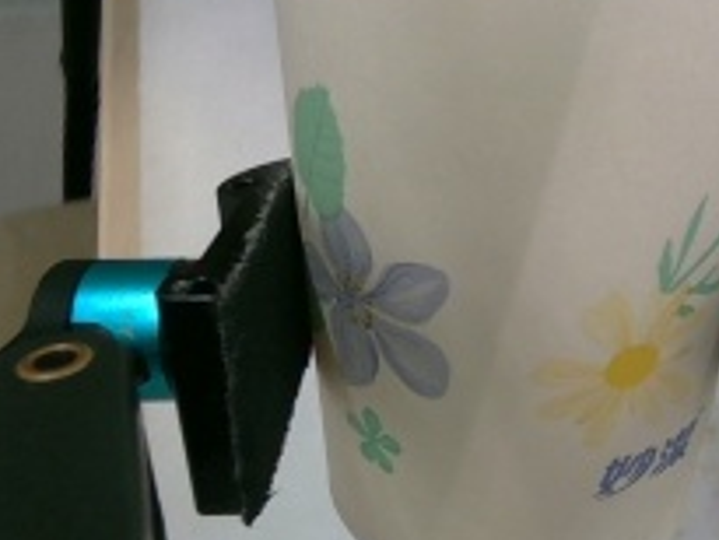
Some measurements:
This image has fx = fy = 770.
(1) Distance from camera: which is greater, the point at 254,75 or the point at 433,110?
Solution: The point at 254,75
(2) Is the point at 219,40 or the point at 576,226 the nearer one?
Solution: The point at 576,226
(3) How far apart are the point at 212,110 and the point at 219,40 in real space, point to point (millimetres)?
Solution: 39 mm
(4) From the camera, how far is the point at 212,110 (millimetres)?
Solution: 278 mm
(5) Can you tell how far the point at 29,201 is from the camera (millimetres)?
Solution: 1127 mm
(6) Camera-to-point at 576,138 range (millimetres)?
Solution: 61 mm
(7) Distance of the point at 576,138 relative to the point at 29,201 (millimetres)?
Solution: 1169 mm
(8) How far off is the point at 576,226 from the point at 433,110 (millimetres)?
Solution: 16 mm
